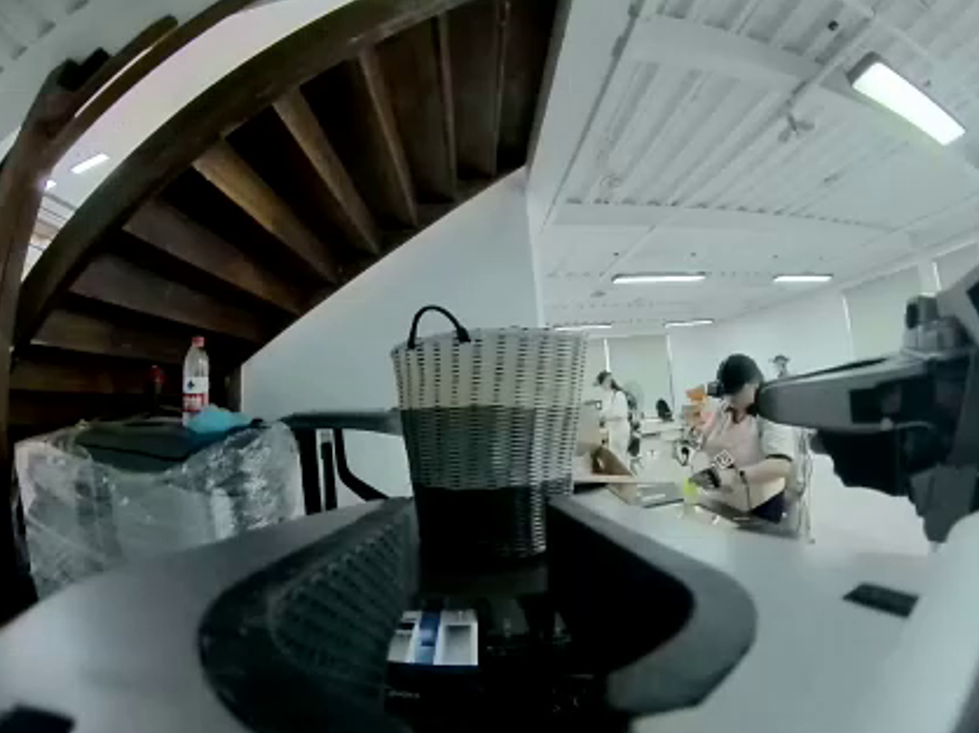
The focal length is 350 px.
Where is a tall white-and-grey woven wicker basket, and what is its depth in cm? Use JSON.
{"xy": [490, 403], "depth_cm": 60.9}
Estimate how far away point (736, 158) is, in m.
2.158
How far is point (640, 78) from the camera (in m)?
1.566
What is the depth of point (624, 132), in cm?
201.1
